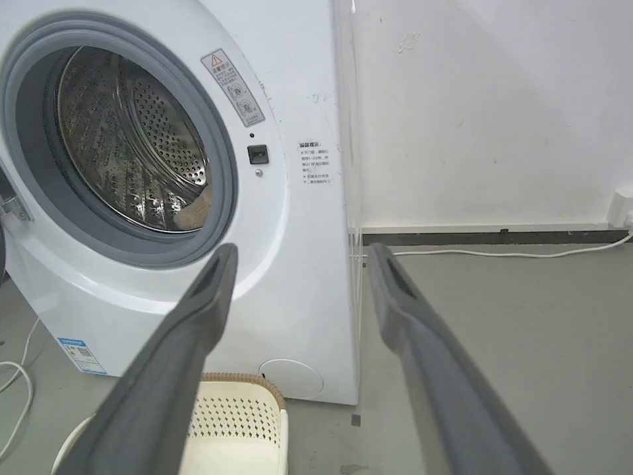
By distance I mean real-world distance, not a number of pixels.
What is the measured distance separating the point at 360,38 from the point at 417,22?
119 millimetres

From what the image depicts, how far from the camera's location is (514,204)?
34.14 inches

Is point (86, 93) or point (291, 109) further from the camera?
point (86, 93)

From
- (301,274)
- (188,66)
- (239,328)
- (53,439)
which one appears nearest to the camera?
(188,66)

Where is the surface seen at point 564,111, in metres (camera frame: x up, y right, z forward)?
(0.279, 0.550, 0.759)

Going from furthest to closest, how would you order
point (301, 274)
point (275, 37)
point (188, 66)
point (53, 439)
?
1. point (53, 439)
2. point (301, 274)
3. point (188, 66)
4. point (275, 37)

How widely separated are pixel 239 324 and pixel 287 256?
0.162 m

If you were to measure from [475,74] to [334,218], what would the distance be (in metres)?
0.588

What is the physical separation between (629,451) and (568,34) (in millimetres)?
775

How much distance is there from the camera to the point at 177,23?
0.327 m

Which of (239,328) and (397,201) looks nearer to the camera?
(239,328)

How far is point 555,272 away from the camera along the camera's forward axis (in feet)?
2.711

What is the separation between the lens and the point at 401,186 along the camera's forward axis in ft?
2.916

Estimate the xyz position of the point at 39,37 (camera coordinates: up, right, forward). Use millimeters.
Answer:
(230, -318, 353)

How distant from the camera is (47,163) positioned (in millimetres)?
477

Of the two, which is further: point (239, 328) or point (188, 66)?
point (239, 328)

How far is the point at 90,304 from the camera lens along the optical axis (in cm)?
54.0

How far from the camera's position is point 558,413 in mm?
552

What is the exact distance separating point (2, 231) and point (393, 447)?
0.729m

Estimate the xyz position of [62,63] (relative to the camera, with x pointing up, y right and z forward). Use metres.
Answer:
(0.232, -0.339, 0.413)

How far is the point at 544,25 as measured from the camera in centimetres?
68.8

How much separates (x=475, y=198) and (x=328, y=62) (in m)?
0.694

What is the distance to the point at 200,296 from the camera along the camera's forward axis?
90mm
